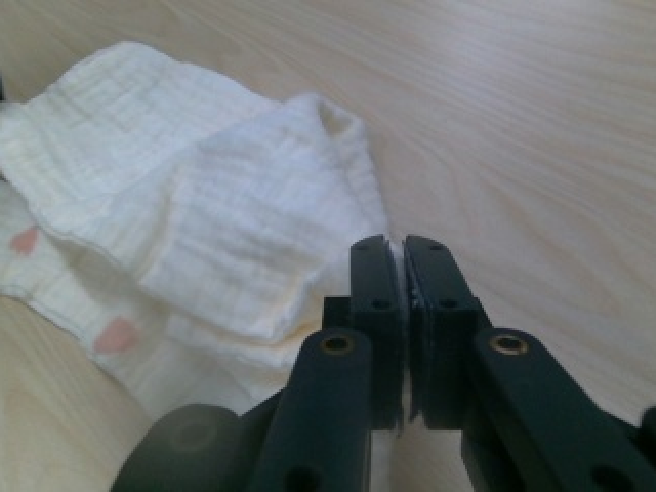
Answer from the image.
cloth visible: yes
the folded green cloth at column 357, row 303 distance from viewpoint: folded green cloth not found
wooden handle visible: no
